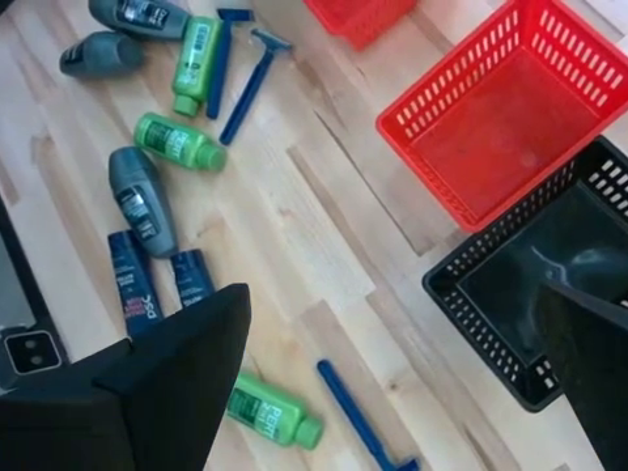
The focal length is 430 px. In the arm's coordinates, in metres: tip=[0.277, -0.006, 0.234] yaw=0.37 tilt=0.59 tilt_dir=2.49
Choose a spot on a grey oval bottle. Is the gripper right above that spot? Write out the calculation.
Grey oval bottle: pixel (138, 189)
Spot straight below the gripper: (476, 297)
Error right in the picture ≈ -0.301 m
Error up in the picture ≈ 0.098 m
Picture right, in the arm's axes = (cos(yaw), sin(yaw)) = (cos(0.37), sin(0.37)) = (0.932, 0.362)
Picture up, in the arm's axes = (-sin(yaw), cos(yaw)) = (-0.362, 0.932)
Move = error right × picture right + error up × picture up = -0.301 × (0.932, 0.362) + 0.098 × (-0.362, 0.932) = (-0.316, -0.018) m
Goal = tip + move = (0.277, -0.006) + (-0.316, -0.018) = (-0.039, -0.024) m
Distance to move = √((-0.316)² + (-0.018)²) = 0.317 m
Lined up (within 0.02 m)? 0.317 ≥ 0.02, so no
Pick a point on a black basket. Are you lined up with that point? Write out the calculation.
Black basket: pixel (597, 234)
Spot straight below the gripper: (476, 297)
Error right in the picture ≈ 0.089 m
Error up in the picture ≈ 0.046 m
Picture right, in the arm's axes = (cos(yaw), sin(yaw)) = (cos(0.37), sin(0.37)) = (0.932, 0.362)
Picture up, in the arm's axes = (-sin(yaw), cos(yaw)) = (-0.362, 0.932)
Move = error right × picture right + error up × picture up = 0.089 × (0.932, 0.362) + 0.046 × (-0.362, 0.932) = (0.066, 0.075) m
Goal = tip + move = (0.277, -0.006) + (0.066, 0.075) = (0.343, 0.069) m
Distance to move = √(0.066² + 0.075²) = 0.100 m
Lined up (within 0.02 m)? 0.100 ≥ 0.02, so no
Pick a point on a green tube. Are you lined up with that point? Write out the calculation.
Green tube: pixel (190, 85)
Spot straight below the gripper: (476, 297)
Error right in the picture ≈ -0.260 m
Error up in the picture ≈ 0.202 m
Picture right, in the arm's axes = (cos(yaw), sin(yaw)) = (cos(0.37), sin(0.37)) = (0.932, 0.362)
Picture up, in the arm's axes = (-sin(yaw), cos(yaw)) = (-0.362, 0.932)
Move = error right × picture right + error up × picture up = -0.260 × (0.932, 0.362) + 0.202 × (-0.362, 0.932) = (-0.315, 0.094) m
Goal = tip + move = (0.277, -0.006) + (-0.315, 0.094) = (-0.038, 0.088) m
Distance to move = √((-0.315)² + 0.094²) = 0.329 m
Lined up (within 0.02 m)? 0.329 ≥ 0.02, so no
